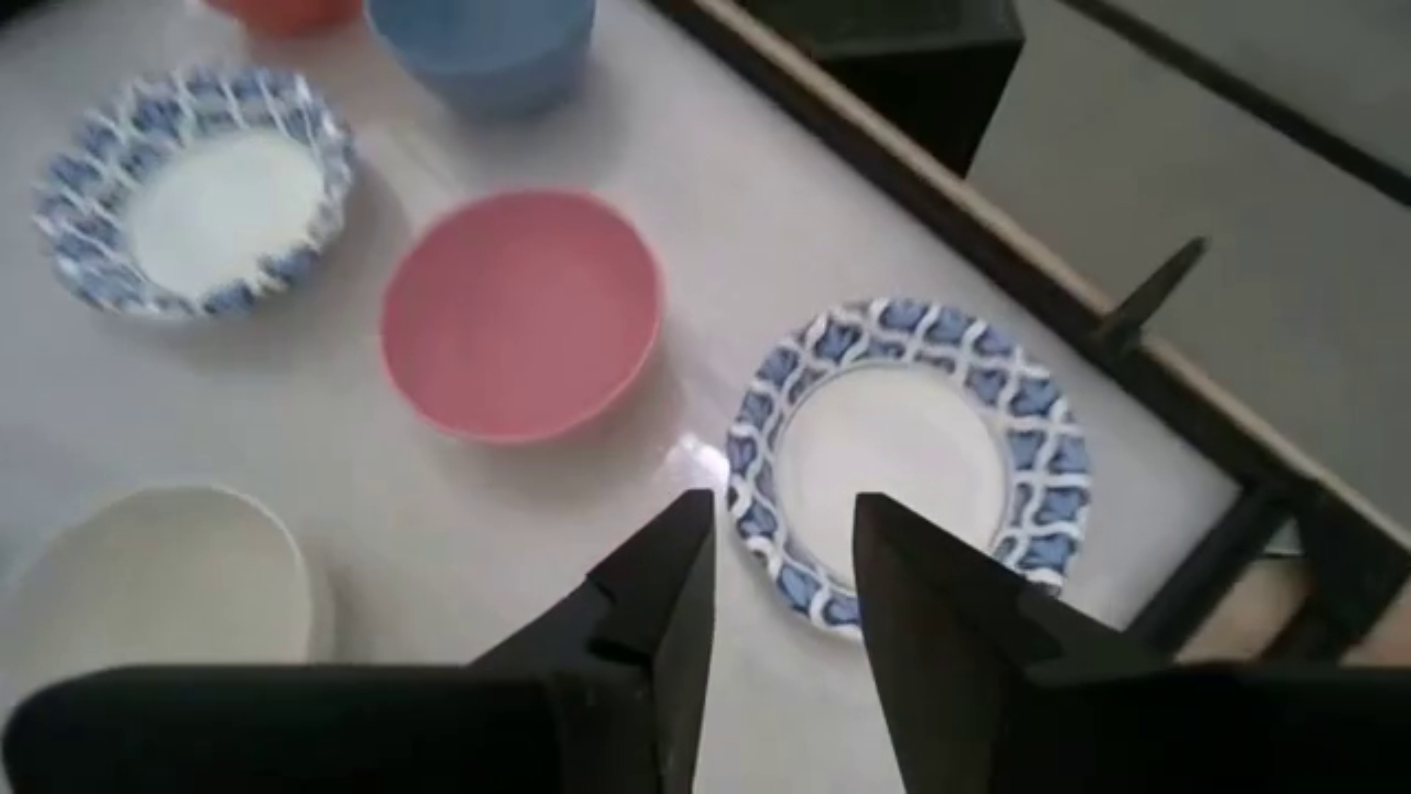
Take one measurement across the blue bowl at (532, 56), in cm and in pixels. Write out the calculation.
Actual size ≈ 11.4 cm
Edge pixels: (397, 59), (585, 59)
Size in the image = 585 - 397 = 188 px
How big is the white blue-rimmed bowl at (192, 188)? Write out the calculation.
Actual size ≈ 17.1 cm
Edge pixels: (38, 192), (347, 192)
Size in the image = 347 - 38 = 309 px
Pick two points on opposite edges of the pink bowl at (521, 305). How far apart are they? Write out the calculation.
Actual size ≈ 13.7 cm
Edge pixels: (382, 318), (660, 318)
Size in the image = 660 - 382 = 278 px
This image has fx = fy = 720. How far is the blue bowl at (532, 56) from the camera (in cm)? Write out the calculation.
Depth = focal length · actual size / size in the image = 720 · 11.4 / 188 = 43.7 cm
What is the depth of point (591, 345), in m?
0.394
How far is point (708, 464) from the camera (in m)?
0.394
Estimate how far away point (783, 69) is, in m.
0.480
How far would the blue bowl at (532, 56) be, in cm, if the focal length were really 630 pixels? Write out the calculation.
Depth = focal length · actual size / size in the image = 630 · 11.4 / 188 = 38.2 cm
